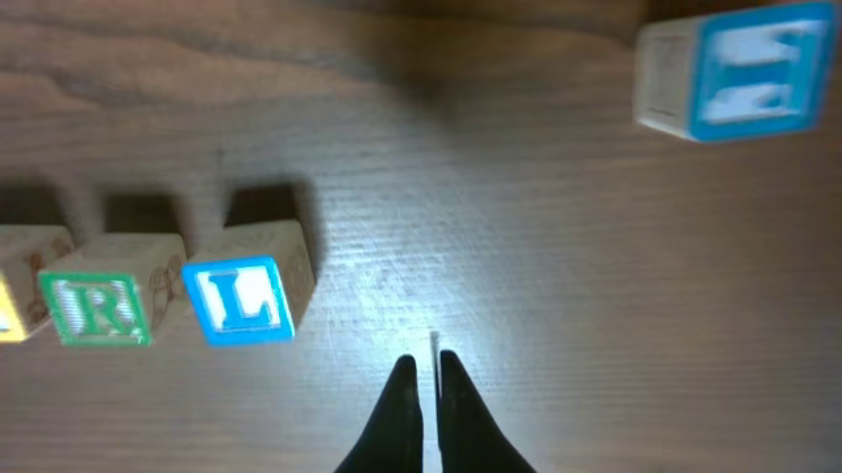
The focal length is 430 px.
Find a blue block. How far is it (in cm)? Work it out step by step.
Position in the image: (234, 288)
Edge pixels: (193, 306), (286, 297)
Apparent span = √((286 - 193)² + (306 - 297)²) = 93 px
Actual span ≈ 2.9 cm
Distance = focal length × actual span / apparent span = 430 × 2.9 / 93 = 13.4 cm
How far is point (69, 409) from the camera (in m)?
0.19
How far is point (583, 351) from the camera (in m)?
0.17
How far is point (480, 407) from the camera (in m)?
0.07
